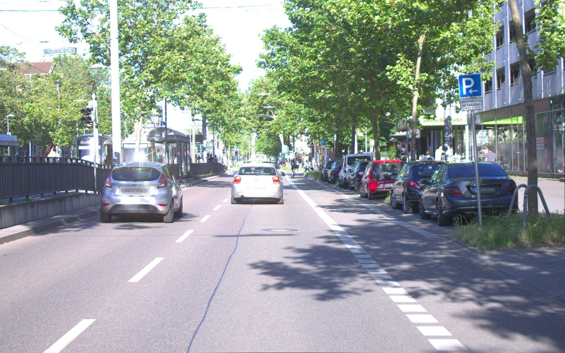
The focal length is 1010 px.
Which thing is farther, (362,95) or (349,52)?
(362,95)

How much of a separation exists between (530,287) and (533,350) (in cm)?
434

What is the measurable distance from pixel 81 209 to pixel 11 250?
1047cm

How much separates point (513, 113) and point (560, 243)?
42.2m

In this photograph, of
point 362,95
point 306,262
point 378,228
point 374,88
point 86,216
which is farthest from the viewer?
point 362,95

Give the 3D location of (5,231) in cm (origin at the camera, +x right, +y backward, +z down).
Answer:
(-488, -1788, 104)

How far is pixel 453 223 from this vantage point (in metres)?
22.7

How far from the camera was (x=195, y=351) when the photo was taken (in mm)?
7748

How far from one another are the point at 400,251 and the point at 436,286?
4532 mm

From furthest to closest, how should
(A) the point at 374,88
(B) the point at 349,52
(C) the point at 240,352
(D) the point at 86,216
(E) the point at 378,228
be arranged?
(B) the point at 349,52 → (A) the point at 374,88 → (D) the point at 86,216 → (E) the point at 378,228 → (C) the point at 240,352

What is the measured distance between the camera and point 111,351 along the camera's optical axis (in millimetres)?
7707

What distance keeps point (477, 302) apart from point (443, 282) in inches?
68.8

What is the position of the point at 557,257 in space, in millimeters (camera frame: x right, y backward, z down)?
(4180, -15207, 1266)

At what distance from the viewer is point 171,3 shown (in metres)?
47.5

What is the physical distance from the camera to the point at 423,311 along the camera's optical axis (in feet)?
33.2

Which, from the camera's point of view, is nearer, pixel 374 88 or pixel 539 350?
pixel 539 350

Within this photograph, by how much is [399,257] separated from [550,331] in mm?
6590

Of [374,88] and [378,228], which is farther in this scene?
[374,88]

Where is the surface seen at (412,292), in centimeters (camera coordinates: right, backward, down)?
(150, -1149, 135)

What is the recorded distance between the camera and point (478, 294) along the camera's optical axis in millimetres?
11425

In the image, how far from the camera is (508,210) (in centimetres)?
2177

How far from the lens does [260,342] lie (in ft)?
26.7

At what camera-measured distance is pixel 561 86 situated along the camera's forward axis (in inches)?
2191
